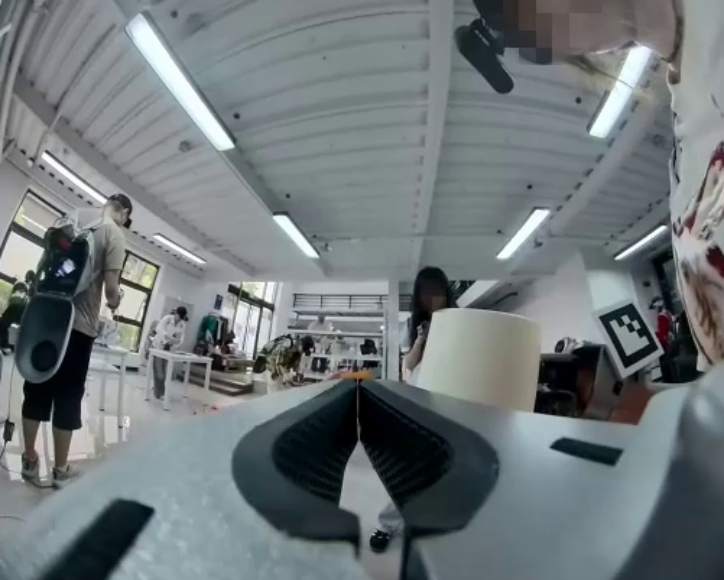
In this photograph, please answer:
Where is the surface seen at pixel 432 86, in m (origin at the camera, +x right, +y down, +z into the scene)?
(0.523, -1.444, 1.144)

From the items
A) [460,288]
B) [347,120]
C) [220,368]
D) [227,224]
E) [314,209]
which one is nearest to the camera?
[347,120]

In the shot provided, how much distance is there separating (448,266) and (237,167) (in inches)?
164.13

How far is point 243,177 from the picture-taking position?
193.2 centimetres

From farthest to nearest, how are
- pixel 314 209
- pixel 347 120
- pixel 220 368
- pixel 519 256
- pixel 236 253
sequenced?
1. pixel 220 368
2. pixel 236 253
3. pixel 519 256
4. pixel 314 209
5. pixel 347 120

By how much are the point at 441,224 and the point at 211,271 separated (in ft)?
17.924

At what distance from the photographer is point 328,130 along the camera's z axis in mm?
1668

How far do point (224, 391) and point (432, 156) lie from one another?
16.975 ft

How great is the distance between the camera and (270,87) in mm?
1230

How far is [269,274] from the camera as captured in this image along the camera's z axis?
497.4cm

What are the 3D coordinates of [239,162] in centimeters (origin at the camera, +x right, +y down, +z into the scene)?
(-126.4, -129.6, 183.5)

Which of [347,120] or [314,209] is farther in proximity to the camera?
[314,209]

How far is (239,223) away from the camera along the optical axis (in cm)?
314.2

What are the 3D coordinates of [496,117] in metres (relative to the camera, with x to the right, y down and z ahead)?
(1.189, -1.470, 1.395)

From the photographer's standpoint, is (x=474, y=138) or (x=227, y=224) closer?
(x=474, y=138)

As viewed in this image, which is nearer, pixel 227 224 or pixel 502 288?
pixel 227 224

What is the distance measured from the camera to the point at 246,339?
5553 mm

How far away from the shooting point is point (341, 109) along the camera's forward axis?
1.463 m

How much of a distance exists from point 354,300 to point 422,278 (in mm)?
4040

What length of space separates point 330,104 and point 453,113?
1040mm

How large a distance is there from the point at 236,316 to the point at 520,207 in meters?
6.607

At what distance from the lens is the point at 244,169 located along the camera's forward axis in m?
1.936

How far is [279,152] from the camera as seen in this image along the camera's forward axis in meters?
1.885
